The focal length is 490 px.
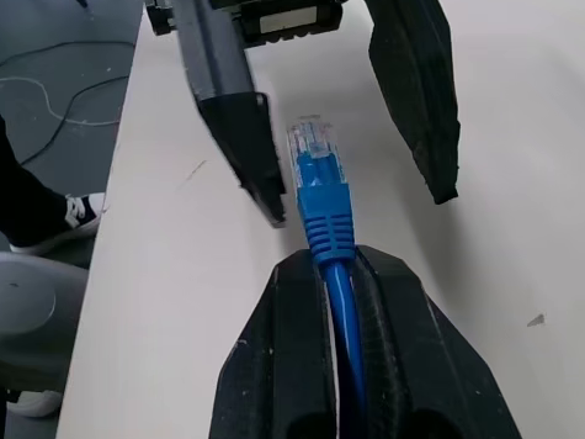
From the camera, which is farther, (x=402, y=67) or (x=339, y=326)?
(x=402, y=67)

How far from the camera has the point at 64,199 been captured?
1.004 metres

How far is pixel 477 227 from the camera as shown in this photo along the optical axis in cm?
18.3

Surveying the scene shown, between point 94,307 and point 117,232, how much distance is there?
1.38 inches

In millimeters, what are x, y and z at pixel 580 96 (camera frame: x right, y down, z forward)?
(130, -55, 221)

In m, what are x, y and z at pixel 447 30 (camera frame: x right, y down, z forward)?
(0.041, -0.051, 0.130)

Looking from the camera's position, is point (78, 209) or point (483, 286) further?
point (78, 209)

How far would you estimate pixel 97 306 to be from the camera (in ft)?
0.611

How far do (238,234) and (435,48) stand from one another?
0.337ft

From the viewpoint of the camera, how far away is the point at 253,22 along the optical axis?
0.163 metres

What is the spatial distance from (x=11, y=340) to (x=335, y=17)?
293mm

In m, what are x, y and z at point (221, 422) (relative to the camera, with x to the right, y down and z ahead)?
(-0.009, 0.026, 0.061)

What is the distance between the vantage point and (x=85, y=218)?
1.014 metres

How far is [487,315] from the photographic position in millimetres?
164

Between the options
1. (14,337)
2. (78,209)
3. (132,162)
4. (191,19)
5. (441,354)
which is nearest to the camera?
(441,354)

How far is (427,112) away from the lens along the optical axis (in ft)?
0.417

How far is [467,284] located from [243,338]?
12.1cm

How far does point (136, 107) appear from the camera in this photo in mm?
255

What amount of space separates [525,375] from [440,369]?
0.106 metres

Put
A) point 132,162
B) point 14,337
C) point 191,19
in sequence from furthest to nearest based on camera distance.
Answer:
1. point 14,337
2. point 132,162
3. point 191,19

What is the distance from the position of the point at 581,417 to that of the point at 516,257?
55mm

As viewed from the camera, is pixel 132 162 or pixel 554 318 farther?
pixel 132 162

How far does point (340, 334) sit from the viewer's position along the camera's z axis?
0.261 ft
